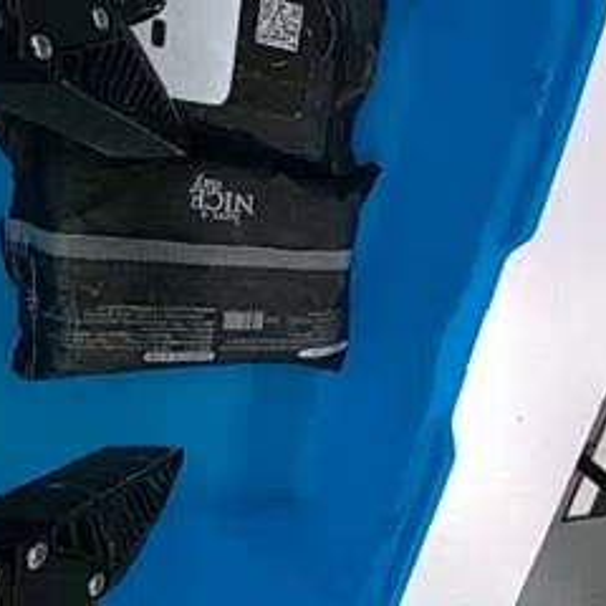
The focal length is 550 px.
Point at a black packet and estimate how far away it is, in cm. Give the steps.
Location: (180, 256)
Opposite edges: (3, 246), (346, 291)
Apparent size = √((346 − 3)² + (291 − 246)²) = 346 px
True size ≈ 12.4 cm
Depth = focal length × true size / apparent size = 550 × 12.4 / 346 = 19.7 cm
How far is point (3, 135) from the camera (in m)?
0.17
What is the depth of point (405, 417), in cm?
22.1
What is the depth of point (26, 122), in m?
0.17
